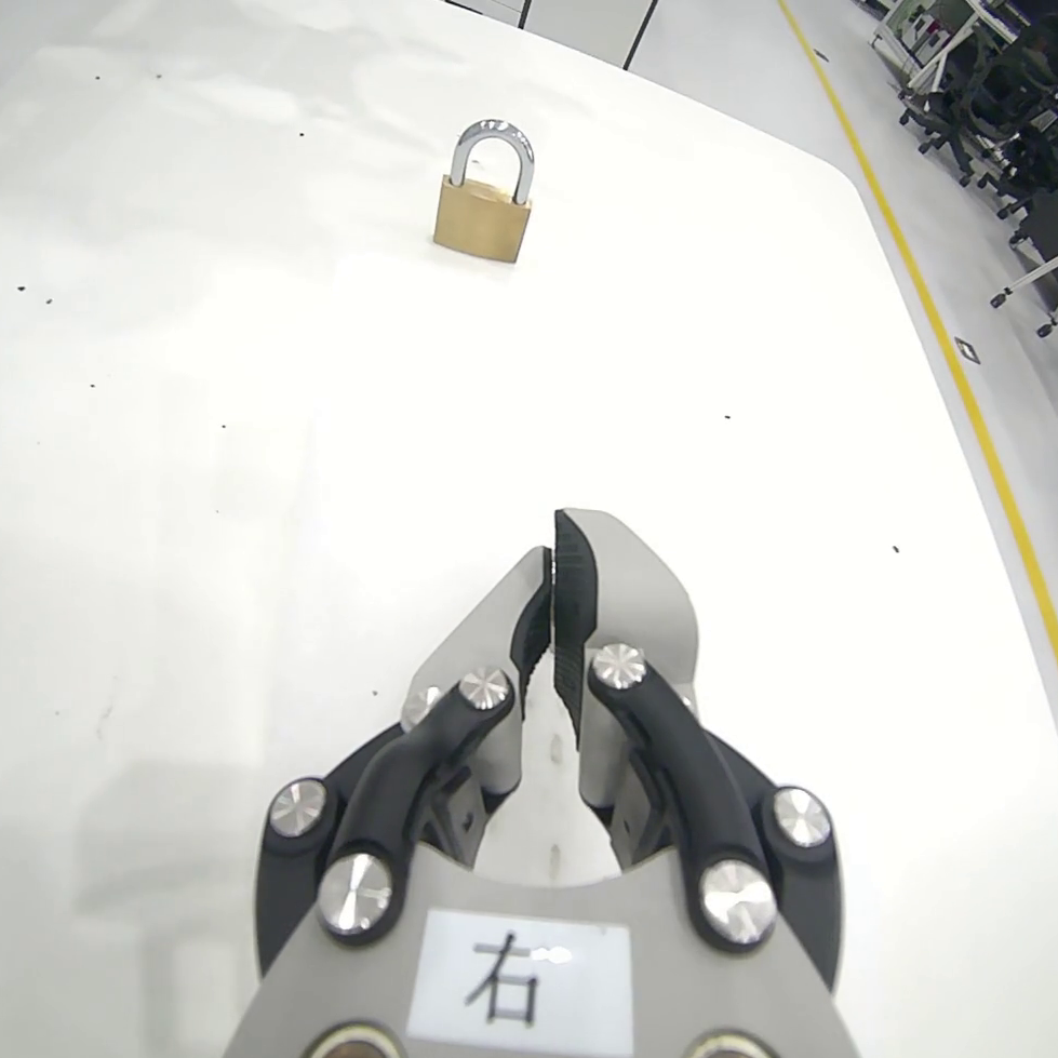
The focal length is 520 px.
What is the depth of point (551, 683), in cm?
18.6
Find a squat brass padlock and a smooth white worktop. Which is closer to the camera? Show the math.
Squat brass padlock: at (484, 205), depth ≈ 25.1 cm
Smooth white worktop: at (153, 431), depth ≈ 18.5 cm
Compare the depths: 18.5 < 25.1
Closer to the camera: smooth white worktop
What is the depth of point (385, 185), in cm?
27.8
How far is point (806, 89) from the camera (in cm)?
269.5
